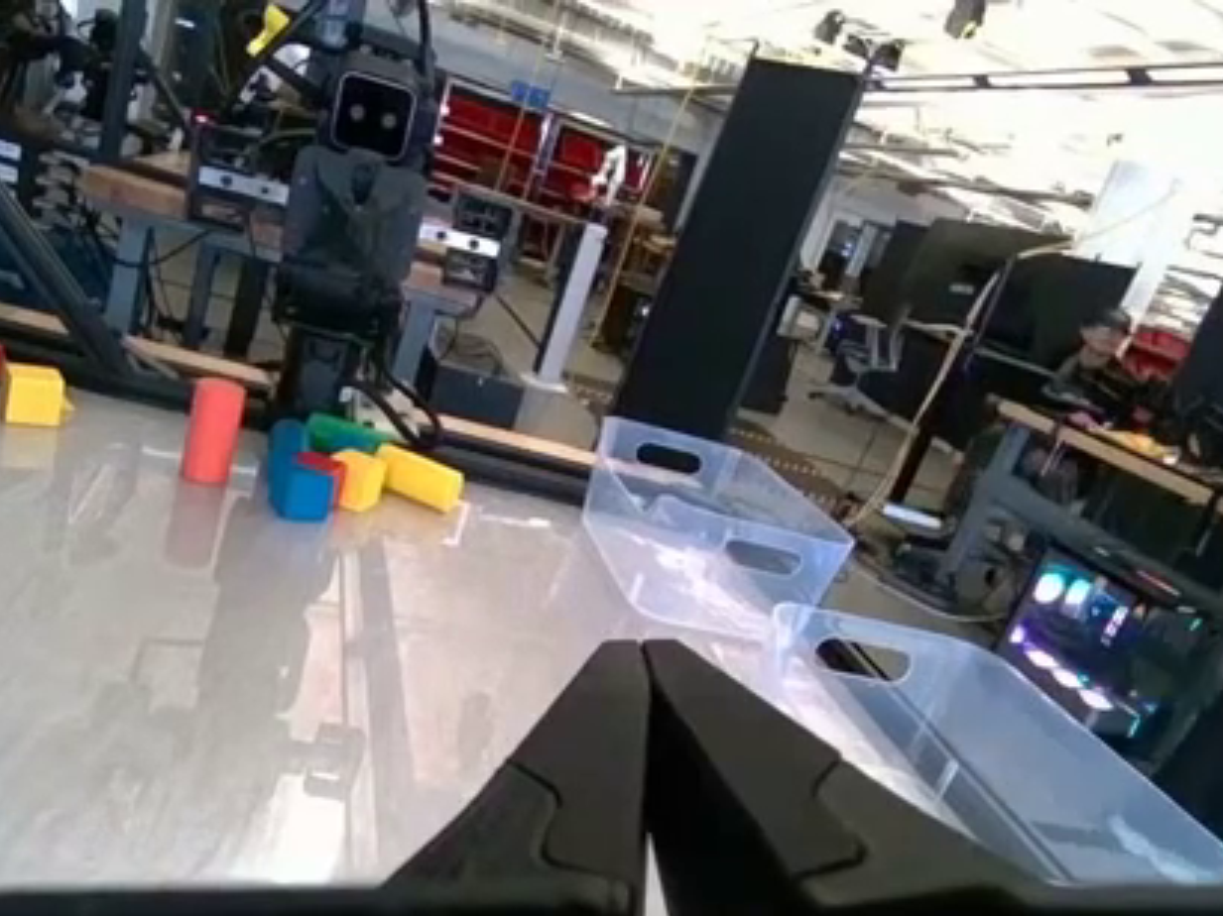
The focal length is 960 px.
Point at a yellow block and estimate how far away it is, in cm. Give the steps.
Location: (424, 480)
Edges: (389, 466), (460, 495)
Size in pixels = sqrt((460 - 389)^2 + (495 - 466)^2) = 77 px
Physical size ≈ 5.4 cm
Distance from the camera = focal length * physical size / size in pixels = 960 * 5.4 / 77 = 67.3 cm
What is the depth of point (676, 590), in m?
0.627
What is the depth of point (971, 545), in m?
3.956
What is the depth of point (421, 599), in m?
0.546
